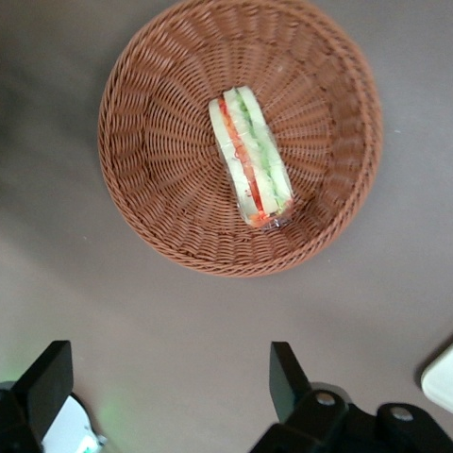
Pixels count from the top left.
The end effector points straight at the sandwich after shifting 6 cm right and 9 cm up.
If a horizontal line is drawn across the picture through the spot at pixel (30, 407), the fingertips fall above it.
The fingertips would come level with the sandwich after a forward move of 19 cm.
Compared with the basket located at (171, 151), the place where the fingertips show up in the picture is lower.
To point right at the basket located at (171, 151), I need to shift 2 cm left and 10 cm up.
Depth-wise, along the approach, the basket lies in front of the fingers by 29 cm.
